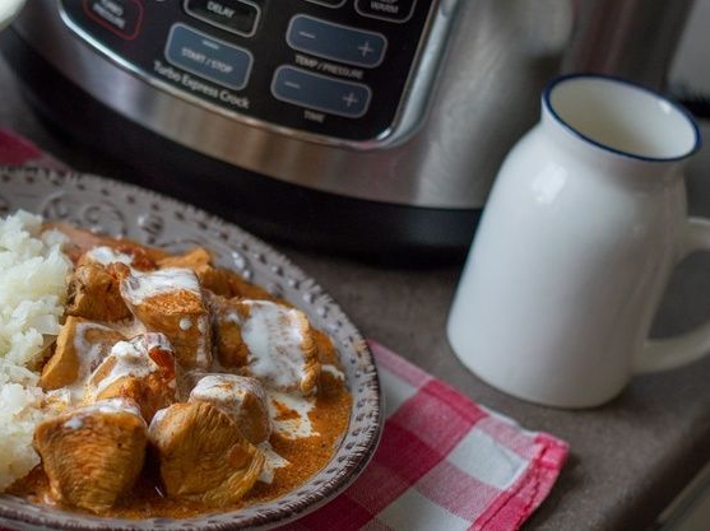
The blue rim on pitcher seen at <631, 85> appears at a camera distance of 79 cm.
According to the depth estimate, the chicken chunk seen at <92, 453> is 67 cm from the camera.
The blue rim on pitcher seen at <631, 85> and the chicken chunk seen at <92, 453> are 29 cm apart.
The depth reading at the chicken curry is 72 cm.
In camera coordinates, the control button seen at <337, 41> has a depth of 78 cm.
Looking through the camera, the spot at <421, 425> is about 78 cm away.
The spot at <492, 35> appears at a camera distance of 78 cm.
